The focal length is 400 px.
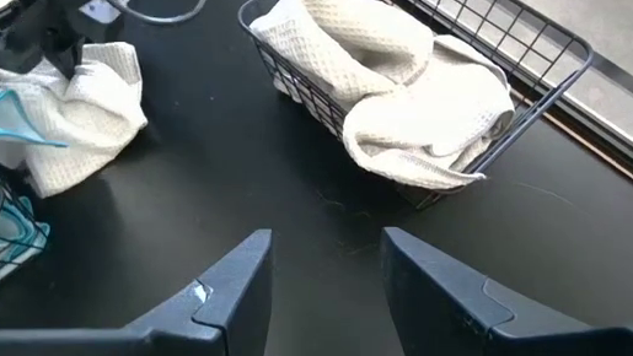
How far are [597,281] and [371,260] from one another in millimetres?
230

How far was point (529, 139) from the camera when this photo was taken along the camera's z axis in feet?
1.595

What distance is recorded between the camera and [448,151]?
0.379 meters

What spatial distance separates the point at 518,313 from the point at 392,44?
13.27 inches

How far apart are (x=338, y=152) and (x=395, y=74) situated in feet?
0.426

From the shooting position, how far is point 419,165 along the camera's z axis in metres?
0.310

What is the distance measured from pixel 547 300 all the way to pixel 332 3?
35.9 centimetres

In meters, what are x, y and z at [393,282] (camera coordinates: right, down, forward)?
(0.019, 0.026, 0.100)

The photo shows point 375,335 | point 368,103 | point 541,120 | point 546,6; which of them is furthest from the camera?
point 546,6

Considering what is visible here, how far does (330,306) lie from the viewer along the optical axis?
406mm

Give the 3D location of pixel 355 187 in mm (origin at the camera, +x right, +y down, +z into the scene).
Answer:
(44, 11, 461)

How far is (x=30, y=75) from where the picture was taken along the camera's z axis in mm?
458

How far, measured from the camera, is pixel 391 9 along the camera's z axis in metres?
0.373

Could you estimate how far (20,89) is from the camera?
44.2 centimetres

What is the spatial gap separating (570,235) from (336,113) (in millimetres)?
286

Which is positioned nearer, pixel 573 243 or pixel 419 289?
pixel 419 289

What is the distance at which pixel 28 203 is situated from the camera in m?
0.436

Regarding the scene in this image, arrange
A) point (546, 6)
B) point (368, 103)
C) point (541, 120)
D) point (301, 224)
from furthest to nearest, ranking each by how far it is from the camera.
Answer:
point (546, 6)
point (541, 120)
point (301, 224)
point (368, 103)

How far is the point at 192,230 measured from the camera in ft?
1.438

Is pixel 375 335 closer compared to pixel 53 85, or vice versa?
pixel 375 335

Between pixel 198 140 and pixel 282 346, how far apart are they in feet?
0.848

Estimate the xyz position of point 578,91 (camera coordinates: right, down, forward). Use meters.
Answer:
(0.988, -0.327, 1.550)

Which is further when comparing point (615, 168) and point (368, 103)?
point (615, 168)
